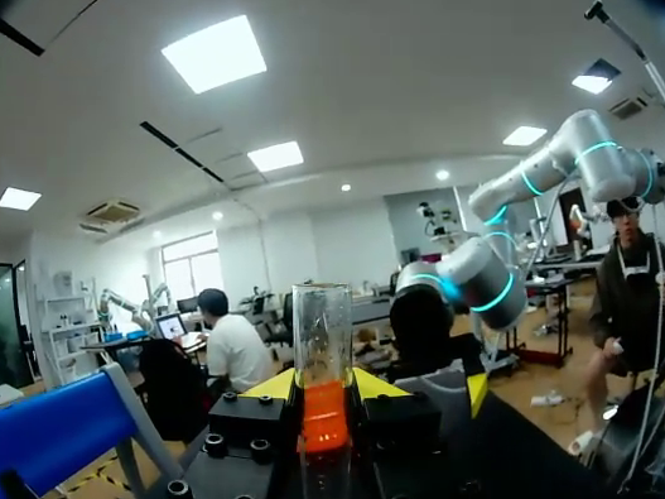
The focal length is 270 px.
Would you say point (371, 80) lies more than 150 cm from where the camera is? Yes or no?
Yes.
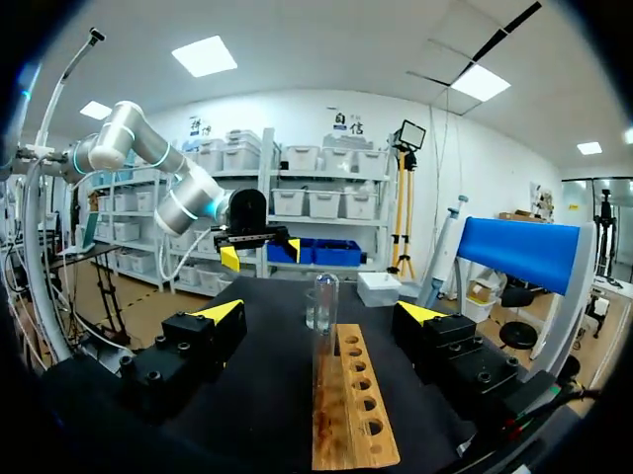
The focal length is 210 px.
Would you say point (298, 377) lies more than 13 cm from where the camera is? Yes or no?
Yes.
